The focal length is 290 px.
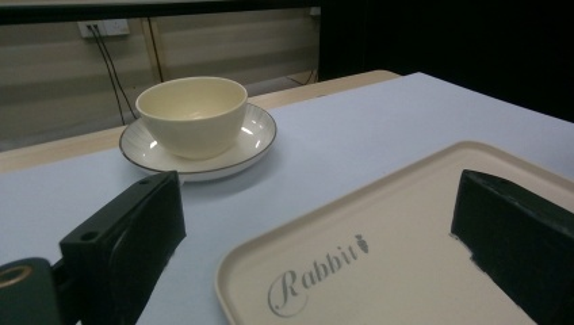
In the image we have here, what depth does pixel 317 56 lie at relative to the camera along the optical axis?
184.2 centimetres

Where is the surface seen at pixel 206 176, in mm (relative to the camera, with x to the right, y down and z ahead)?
(-83, 14, 301)

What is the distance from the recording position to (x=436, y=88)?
22.51 inches

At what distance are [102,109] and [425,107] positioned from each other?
1345 millimetres

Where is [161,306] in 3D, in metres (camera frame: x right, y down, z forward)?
(-0.090, 0.104, 0.210)

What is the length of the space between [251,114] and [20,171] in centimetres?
27.3

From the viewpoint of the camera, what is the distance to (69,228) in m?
0.266

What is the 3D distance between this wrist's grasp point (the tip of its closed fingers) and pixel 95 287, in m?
0.075

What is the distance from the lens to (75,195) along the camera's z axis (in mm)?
300

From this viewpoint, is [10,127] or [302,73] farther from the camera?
[302,73]

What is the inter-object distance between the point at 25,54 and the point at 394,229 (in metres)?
1.417

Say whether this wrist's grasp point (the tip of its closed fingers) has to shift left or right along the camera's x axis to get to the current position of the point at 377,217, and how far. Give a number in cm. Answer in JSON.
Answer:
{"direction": "right", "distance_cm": 7.7}

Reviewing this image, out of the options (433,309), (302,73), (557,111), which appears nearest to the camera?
(433,309)

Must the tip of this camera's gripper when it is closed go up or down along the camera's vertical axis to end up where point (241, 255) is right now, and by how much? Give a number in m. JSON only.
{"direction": "down", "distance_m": 0.067}

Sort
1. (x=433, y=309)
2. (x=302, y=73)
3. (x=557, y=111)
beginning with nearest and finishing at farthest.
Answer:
(x=433, y=309), (x=557, y=111), (x=302, y=73)

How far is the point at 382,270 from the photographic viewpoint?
9.27 inches

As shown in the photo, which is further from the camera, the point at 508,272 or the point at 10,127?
the point at 10,127

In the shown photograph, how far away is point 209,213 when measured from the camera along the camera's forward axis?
286mm

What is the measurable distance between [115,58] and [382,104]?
1.230 m

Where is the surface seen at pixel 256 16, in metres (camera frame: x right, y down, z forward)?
(-0.159, -0.756, 1.517)

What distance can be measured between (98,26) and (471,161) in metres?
1.374

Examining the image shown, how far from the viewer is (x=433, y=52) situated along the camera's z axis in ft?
3.308

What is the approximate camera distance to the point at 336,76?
1.446 metres

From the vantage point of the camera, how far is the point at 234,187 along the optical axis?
0.318m

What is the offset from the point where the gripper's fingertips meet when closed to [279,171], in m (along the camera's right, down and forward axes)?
(-0.018, 0.002, 0.229)

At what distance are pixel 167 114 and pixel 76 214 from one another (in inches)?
5.81

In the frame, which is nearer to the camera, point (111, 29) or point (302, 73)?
point (111, 29)
